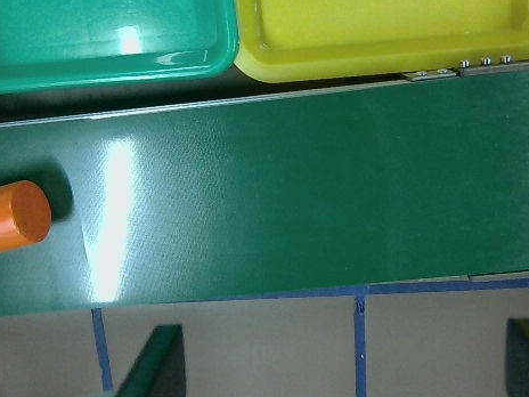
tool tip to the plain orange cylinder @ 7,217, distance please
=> 299 mm
